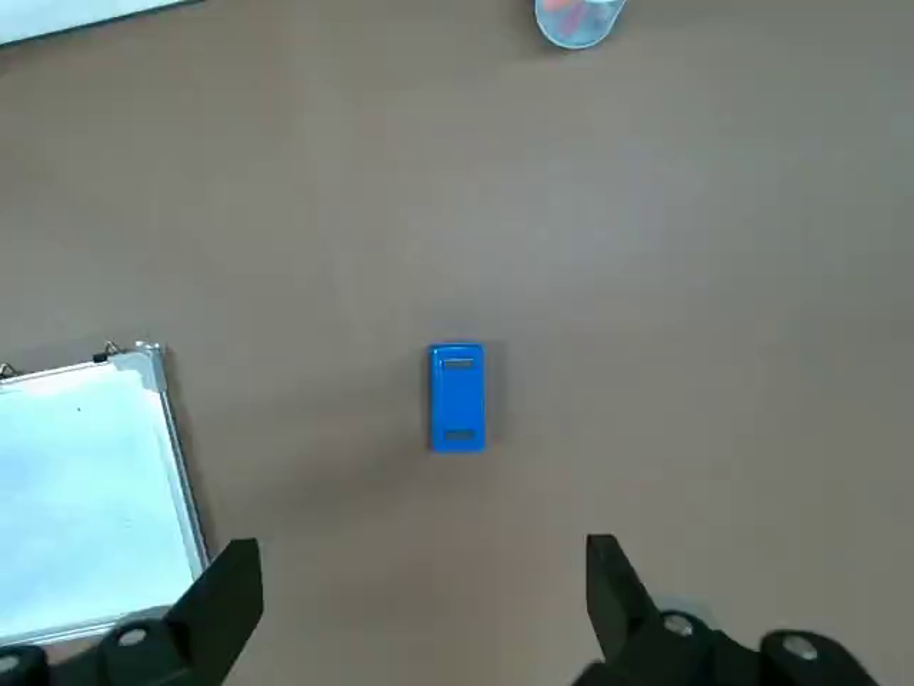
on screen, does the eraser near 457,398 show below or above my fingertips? above
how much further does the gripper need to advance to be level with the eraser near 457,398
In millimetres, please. about 391 millimetres
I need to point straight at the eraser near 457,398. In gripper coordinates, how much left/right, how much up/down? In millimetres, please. right 6 millimetres, down 43 millimetres
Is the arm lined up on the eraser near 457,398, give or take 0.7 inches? no
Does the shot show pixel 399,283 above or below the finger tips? above
